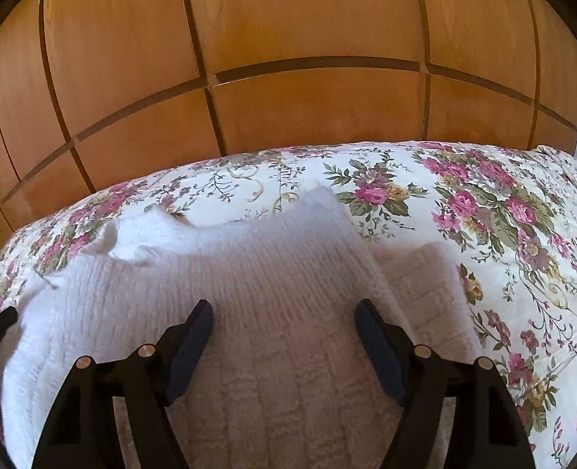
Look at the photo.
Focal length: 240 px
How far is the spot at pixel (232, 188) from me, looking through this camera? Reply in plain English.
Its depth is about 25.7 centimetres.
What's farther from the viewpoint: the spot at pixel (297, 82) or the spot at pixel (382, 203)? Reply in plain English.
Farther: the spot at pixel (297, 82)
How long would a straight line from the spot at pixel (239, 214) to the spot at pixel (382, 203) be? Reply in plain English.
About 13.3 centimetres.
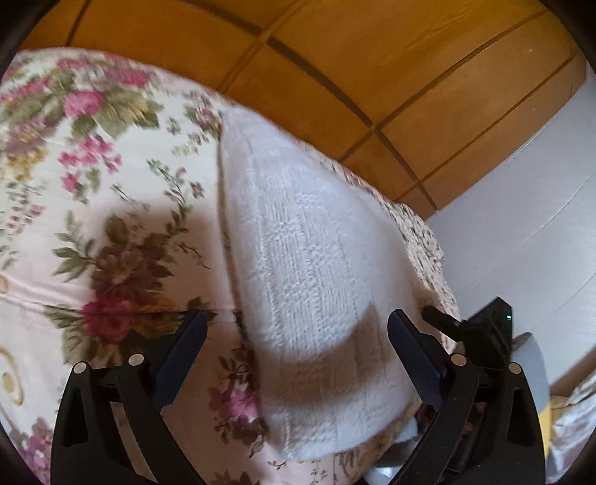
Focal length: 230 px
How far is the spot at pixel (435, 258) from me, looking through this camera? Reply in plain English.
Its depth is about 81.6 centimetres.
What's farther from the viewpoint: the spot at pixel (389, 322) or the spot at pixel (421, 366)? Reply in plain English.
Farther: the spot at pixel (389, 322)
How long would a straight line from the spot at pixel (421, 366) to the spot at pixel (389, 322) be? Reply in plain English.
About 3.7 centimetres.
